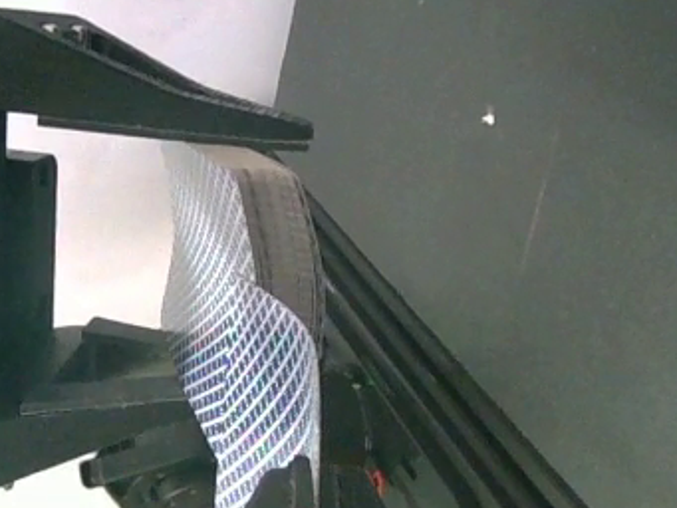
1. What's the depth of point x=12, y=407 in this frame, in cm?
Looks like 18.1 centimeters.
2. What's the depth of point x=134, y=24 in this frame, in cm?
Looks like 59.2 centimeters.
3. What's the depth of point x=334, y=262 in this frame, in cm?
Looks like 49.2 centimeters.
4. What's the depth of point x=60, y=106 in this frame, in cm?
Looks like 16.1 centimeters.
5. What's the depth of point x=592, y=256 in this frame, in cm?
Looks like 30.3 centimeters.
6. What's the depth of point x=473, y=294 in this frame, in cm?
Looks like 36.8 centimeters.
